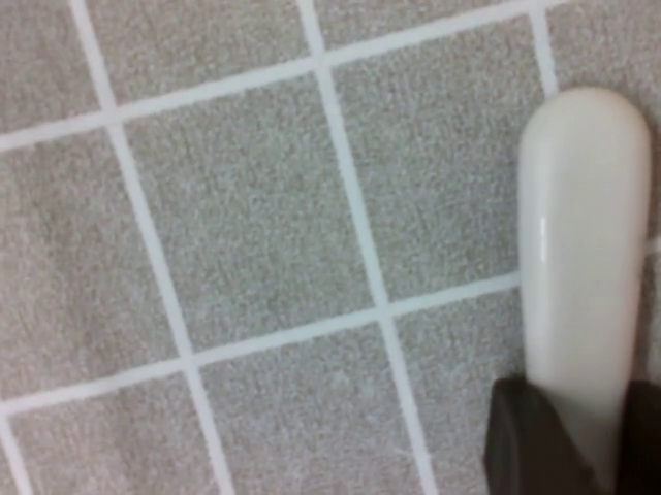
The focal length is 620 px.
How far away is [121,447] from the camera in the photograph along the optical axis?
0.126 m

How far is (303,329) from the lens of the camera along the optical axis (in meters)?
0.123

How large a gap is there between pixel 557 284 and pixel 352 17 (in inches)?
2.35

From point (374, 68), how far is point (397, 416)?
6.7 cm

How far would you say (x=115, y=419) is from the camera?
125 mm

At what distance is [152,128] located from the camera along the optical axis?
0.384 ft

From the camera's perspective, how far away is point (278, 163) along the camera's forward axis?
0.118 meters

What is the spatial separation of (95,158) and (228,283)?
0.111 ft

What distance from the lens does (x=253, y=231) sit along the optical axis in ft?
0.393

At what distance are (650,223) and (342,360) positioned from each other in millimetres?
64

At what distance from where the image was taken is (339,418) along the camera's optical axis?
0.125m

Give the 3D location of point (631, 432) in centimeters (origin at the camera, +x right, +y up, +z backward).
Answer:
(5.3, -3.0, -11.0)

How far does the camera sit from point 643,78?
114 millimetres

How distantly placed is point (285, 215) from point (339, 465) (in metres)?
0.052

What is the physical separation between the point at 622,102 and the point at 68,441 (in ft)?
0.395

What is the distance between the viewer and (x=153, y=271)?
121 millimetres

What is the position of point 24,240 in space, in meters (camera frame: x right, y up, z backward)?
(-0.058, 0.004, -0.120)

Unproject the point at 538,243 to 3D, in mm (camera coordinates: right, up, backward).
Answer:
(36, 3, -108)
